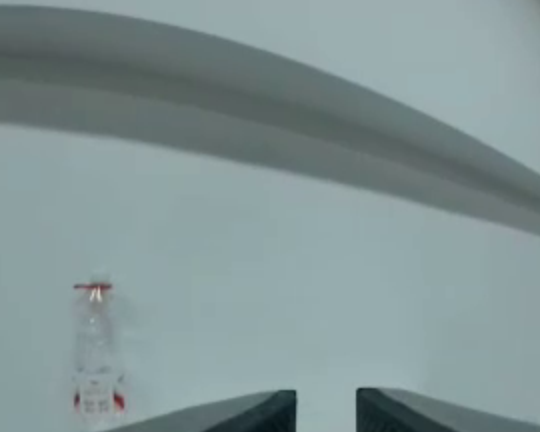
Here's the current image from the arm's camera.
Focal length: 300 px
Estimate the true distance between the point at (201, 151) and the point at (251, 93). Answer in inches. Answer in JSON.
=> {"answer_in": 6.3}
Estimate the true distance between the point at (69, 115) and the point at (375, 227). Answer in inches. Answer in JSON.
=> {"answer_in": 26.8}
Estimate the true distance between the point at (441, 107) and the point at (225, 149). Answer in inches. Answer in JSON.
=> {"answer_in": 18.7}
Depth reading at the point at (69, 115), in inches? Answer in JSON.
=> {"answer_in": 20.9}
how far away is the point at (201, 151) from the camera in this shot
Answer in inches. Answer in JSON.
=> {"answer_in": 23.4}
